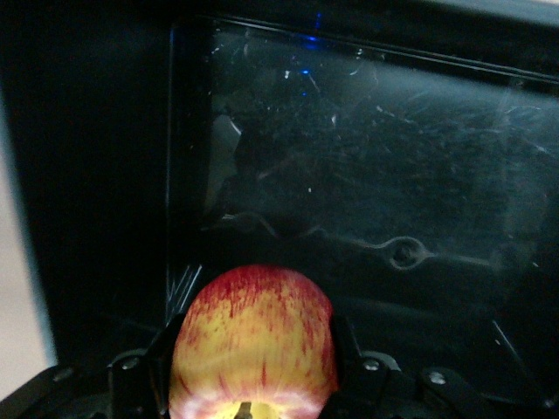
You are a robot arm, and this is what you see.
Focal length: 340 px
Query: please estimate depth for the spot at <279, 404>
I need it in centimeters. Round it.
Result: About 12 cm
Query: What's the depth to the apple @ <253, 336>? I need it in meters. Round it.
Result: About 0.12 m
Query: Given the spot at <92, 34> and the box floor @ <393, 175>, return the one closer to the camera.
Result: The spot at <92, 34>
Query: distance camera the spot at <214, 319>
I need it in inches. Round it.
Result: About 5 in
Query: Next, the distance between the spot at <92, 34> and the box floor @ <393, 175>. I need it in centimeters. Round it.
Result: About 15 cm
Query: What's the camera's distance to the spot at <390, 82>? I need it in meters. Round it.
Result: About 0.17 m
